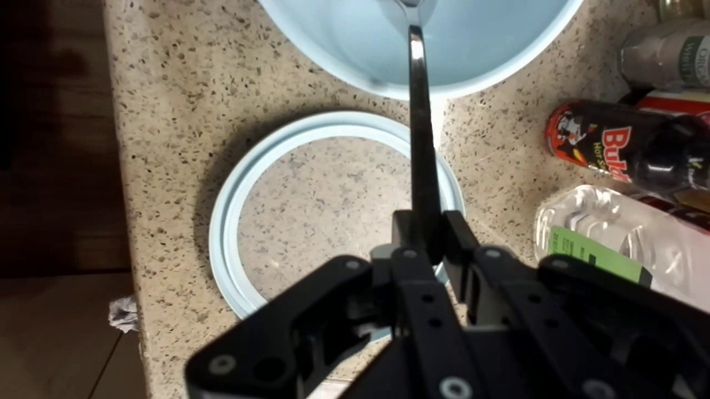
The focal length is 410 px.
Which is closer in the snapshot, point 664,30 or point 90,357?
point 664,30

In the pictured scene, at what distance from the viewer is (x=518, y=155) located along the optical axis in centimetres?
32.1

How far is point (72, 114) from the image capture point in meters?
1.01

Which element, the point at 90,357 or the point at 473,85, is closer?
the point at 473,85

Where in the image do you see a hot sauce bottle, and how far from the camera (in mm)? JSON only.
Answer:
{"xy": [615, 143], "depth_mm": 253}

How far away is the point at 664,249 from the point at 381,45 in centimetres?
21.3

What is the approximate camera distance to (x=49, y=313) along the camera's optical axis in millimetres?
888

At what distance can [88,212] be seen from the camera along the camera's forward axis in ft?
3.56

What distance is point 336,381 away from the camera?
353 mm

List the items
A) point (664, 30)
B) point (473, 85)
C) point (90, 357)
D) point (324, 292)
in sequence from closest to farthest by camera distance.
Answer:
point (324, 292), point (473, 85), point (664, 30), point (90, 357)

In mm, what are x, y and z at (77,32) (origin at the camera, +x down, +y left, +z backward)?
(-396, 661, -962)

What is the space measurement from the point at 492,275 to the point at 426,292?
0.097ft

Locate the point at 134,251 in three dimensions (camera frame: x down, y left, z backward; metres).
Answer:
(0.036, 0.155, -0.283)

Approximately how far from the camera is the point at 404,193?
0.31 meters

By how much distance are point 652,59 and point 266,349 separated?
330 mm

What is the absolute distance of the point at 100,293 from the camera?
0.97 meters

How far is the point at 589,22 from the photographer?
29.8cm

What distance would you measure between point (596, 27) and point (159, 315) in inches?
15.18
